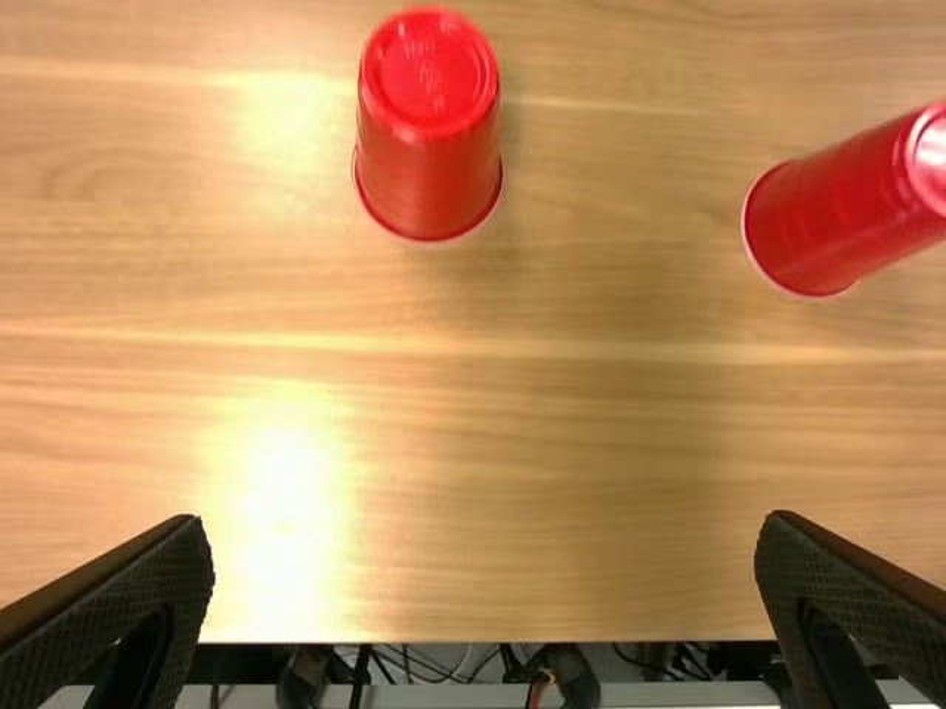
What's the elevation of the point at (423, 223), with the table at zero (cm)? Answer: 2.4
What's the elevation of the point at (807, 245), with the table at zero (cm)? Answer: 4.3
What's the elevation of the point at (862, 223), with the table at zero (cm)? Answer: 8.2
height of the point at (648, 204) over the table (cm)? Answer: 0.0
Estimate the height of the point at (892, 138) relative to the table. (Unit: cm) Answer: 10.8
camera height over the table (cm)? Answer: 35.9
